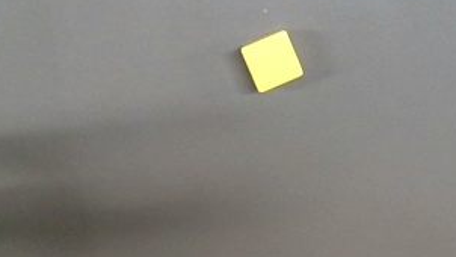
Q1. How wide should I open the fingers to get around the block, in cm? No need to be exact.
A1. 5 cm

